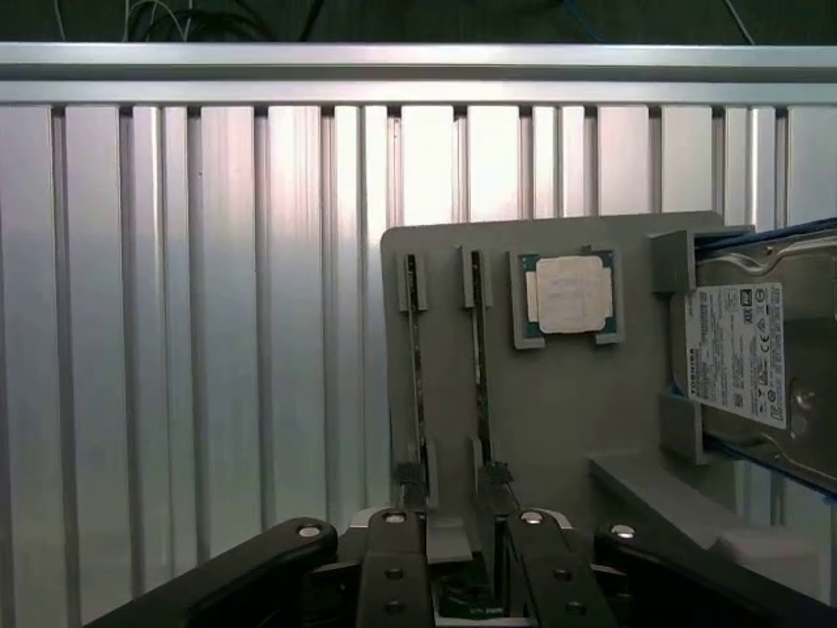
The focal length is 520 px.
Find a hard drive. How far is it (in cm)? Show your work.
Pixel: (753, 334)
Edges: (753, 234), (753, 459)
Size in the image = 459 - 234 = 225 px
Actual size ≈ 10.5 cm
Depth = focal length × actual size / size in the image = 520 × 10.5 / 225 = 24.3 cm
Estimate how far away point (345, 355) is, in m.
0.310
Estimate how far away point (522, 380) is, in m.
0.304
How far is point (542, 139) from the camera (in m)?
0.311
